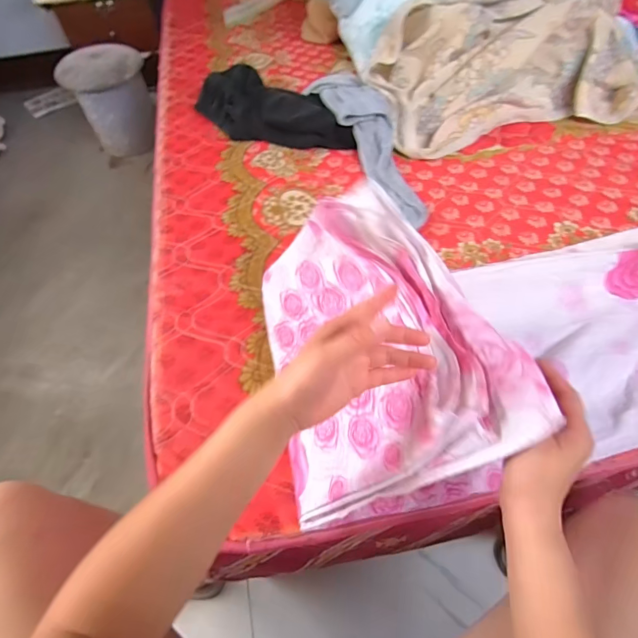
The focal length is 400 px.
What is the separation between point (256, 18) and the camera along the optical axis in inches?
58.38

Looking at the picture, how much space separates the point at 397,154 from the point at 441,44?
279mm

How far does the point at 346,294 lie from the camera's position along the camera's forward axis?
0.483 metres

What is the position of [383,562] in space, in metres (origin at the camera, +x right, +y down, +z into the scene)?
(0.135, 0.506, 0.838)

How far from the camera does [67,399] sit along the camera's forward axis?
1.123 metres

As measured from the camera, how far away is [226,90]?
0.998m

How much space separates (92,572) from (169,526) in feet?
0.189

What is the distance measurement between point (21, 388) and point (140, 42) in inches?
62.57

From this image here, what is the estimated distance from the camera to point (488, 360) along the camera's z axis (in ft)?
1.216

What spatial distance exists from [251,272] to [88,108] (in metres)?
1.521

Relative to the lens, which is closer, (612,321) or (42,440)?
(612,321)

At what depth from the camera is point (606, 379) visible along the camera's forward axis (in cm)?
53.1

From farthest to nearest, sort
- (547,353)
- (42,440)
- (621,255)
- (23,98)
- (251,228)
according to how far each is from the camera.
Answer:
(23,98)
(42,440)
(251,228)
(621,255)
(547,353)

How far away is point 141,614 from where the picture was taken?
0.296 m

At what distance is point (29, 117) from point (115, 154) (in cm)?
75.7

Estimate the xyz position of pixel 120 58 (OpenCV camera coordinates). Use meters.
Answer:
(-0.818, -1.073, 1.660)

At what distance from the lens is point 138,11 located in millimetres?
1749

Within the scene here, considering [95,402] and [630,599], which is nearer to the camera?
[630,599]

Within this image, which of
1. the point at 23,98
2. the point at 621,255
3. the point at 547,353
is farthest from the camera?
the point at 23,98

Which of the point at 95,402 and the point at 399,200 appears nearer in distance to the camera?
the point at 399,200

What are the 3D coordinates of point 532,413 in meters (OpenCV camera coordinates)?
(0.175, 0.077, 0.330)

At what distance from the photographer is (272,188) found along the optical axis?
0.851 m

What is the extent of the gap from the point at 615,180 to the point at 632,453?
0.560 meters
